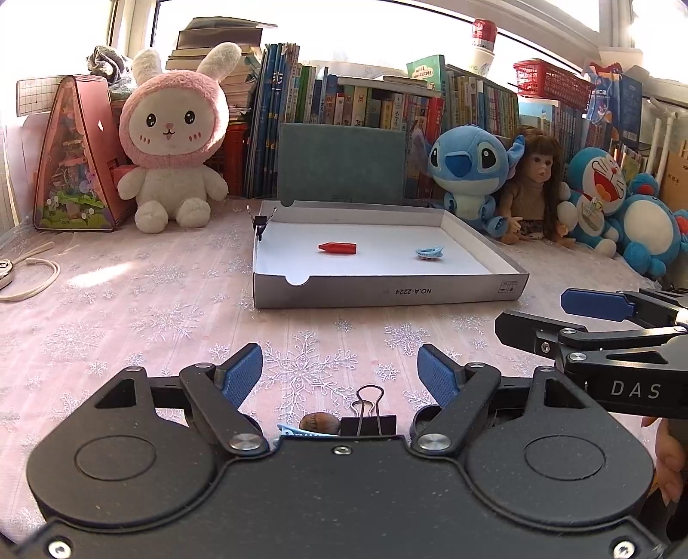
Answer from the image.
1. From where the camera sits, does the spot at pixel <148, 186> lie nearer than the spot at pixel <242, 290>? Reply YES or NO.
NO
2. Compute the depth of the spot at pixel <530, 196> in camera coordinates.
Its depth is about 53.9 cm.
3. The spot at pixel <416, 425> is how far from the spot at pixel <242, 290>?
20.2 cm
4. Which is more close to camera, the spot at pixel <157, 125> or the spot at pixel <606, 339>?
Closer: the spot at pixel <606, 339>
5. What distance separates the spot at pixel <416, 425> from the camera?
Approximately 17.9 cm.
